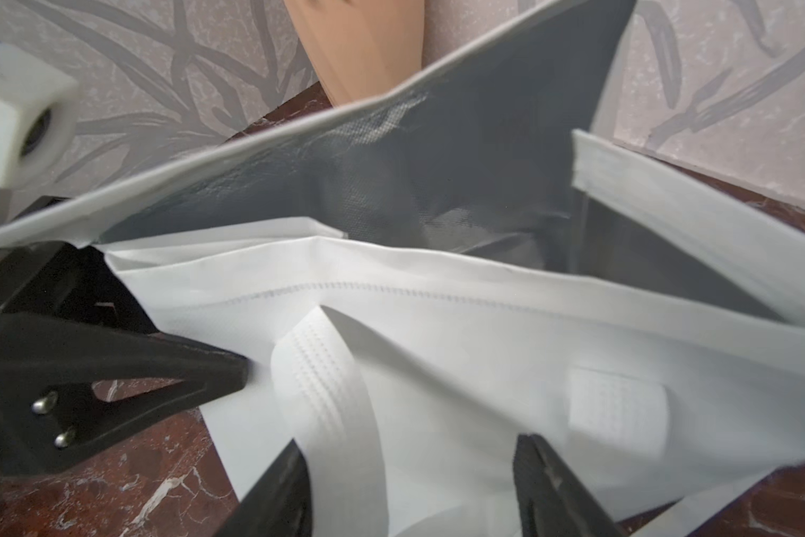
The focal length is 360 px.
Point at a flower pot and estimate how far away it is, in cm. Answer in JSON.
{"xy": [361, 34], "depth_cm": 45.6}
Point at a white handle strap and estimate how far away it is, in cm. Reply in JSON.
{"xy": [344, 443], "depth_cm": 8.6}
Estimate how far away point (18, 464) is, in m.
0.131
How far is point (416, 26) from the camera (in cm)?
50.5
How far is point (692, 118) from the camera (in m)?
0.434
